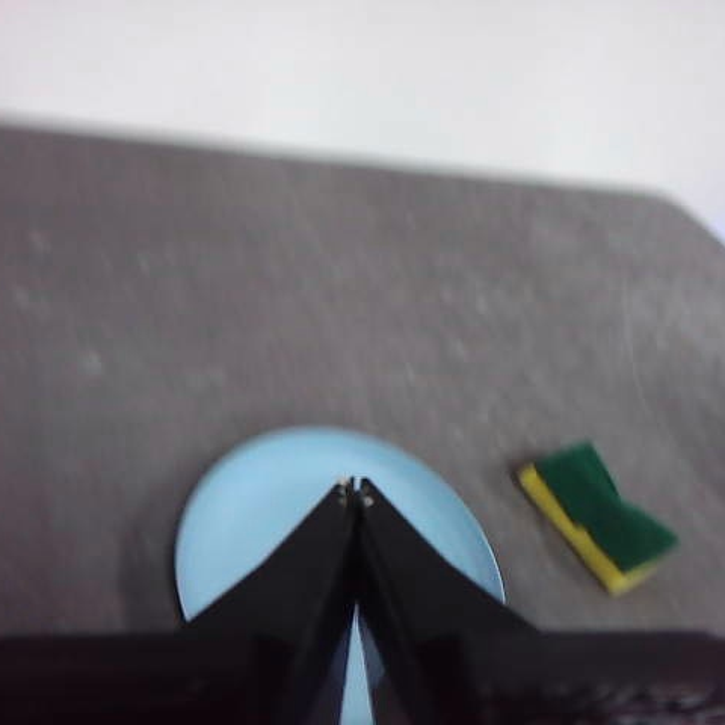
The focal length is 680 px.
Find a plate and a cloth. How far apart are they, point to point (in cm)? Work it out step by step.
Plate: at (254, 529), depth ≈ 43.6 cm
Cloth: at (600, 518), depth ≈ 49.5 cm
Offset in the image plane ≈ 24.0 cm
Depth offset = 49.5 − 43.6 = 5.9 cm
Straight-line distance = √(offset in the image plane² + depth offset²) = √(24.0² + 5.9²) = 24.7 cm
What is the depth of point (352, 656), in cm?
39.9
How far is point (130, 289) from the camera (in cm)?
55.8
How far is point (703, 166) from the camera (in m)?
1.123
